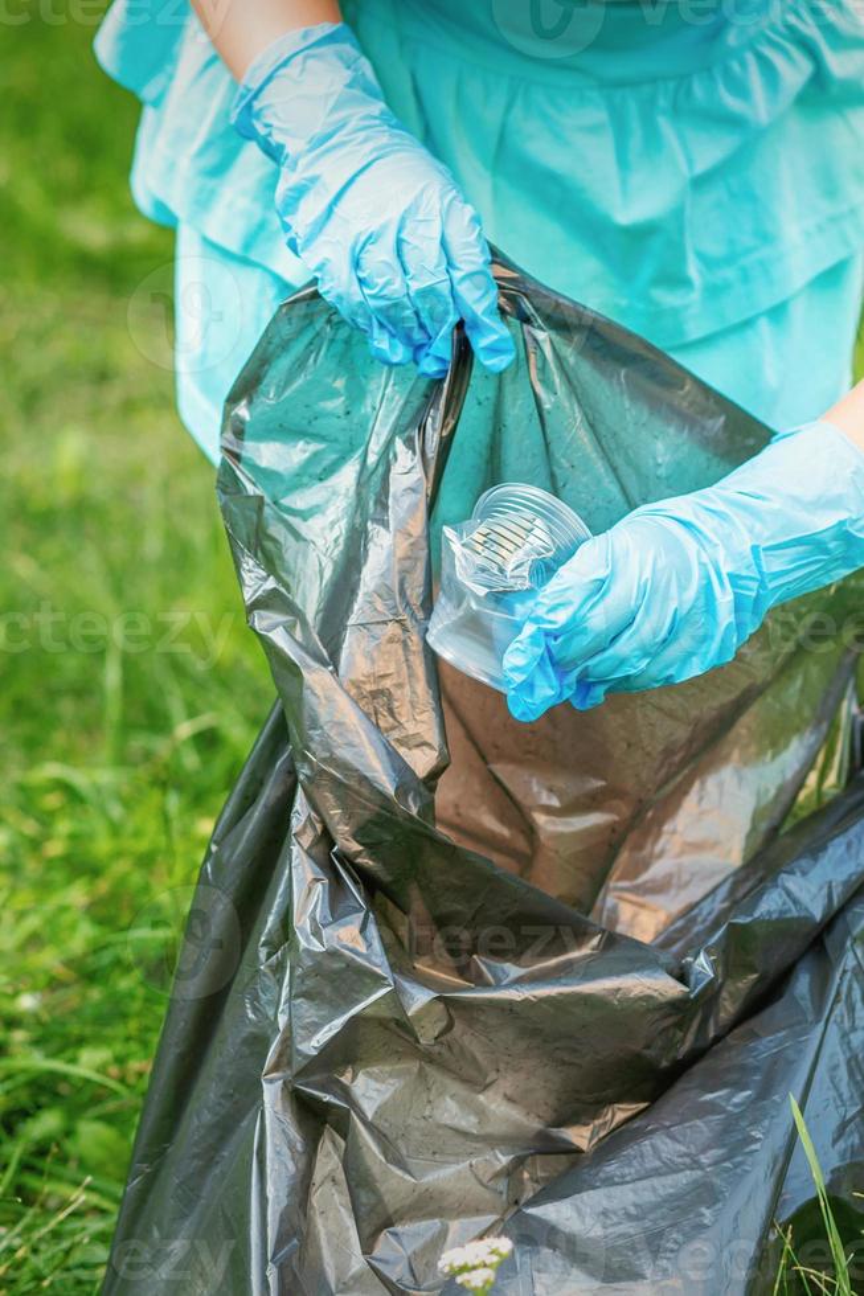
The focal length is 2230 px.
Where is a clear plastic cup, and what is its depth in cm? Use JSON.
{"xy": [499, 574], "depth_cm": 96.2}
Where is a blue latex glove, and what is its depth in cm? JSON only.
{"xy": [369, 204], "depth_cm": 100.0}
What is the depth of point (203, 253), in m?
1.14
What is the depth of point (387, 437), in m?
1.00
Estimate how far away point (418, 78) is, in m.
1.09
